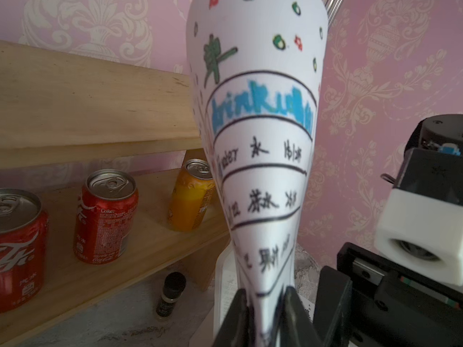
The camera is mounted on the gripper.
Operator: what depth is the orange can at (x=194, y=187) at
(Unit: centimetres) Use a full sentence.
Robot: The distance between the lens and the orange can at (x=194, y=187) is 38.7 centimetres.
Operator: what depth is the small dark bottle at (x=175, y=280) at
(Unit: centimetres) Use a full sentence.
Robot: The distance between the lens and the small dark bottle at (x=175, y=280) is 47.6 centimetres.
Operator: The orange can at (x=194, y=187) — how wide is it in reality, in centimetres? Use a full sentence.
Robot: The physical width of the orange can at (x=194, y=187) comes out to 6.2 centimetres.
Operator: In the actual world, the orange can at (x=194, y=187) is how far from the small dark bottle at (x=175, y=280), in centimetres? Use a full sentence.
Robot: The estimated distance from the small dark bottle at (x=175, y=280) to the orange can at (x=194, y=187) is 21.4 centimetres.
